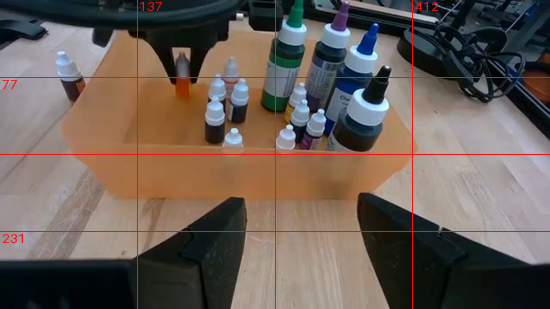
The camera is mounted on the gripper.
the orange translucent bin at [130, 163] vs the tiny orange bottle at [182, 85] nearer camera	the orange translucent bin
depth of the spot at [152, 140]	26 centimetres
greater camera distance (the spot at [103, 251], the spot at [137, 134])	the spot at [137, 134]
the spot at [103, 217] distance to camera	20 centimetres
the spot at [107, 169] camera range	19 centimetres
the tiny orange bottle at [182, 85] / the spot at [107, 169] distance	14 centimetres
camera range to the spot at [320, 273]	20 centimetres
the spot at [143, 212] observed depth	21 centimetres
